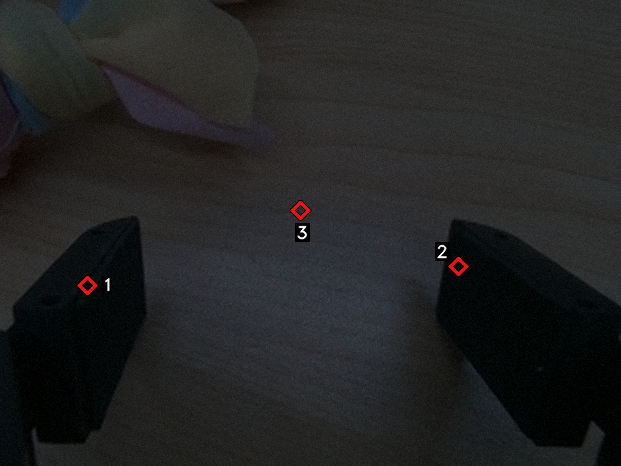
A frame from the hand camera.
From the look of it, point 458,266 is 89 mm from the camera.
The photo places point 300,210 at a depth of 118 mm.
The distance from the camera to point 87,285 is 64 mm.
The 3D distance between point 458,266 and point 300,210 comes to 43 mm.
